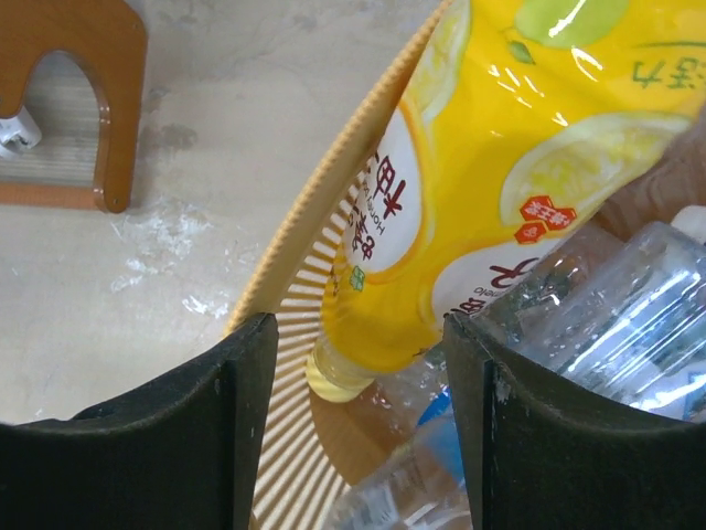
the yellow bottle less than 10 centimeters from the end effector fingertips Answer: yes
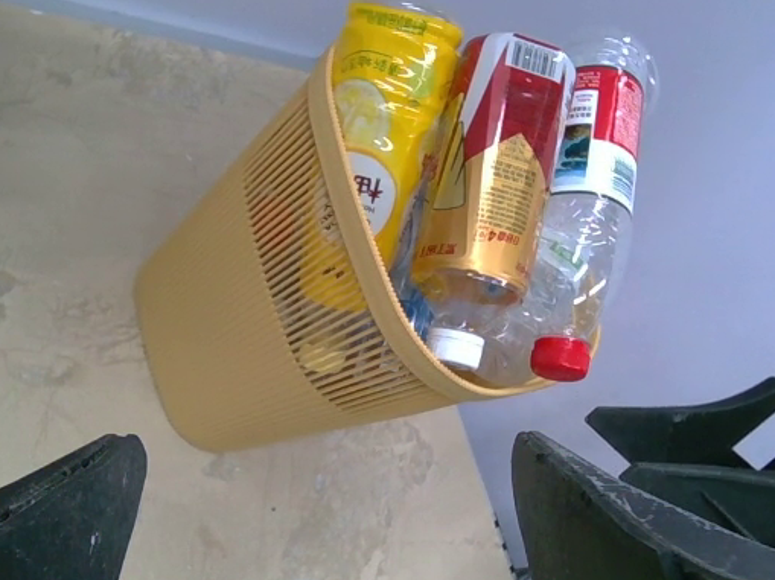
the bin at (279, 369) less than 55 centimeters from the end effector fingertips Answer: yes
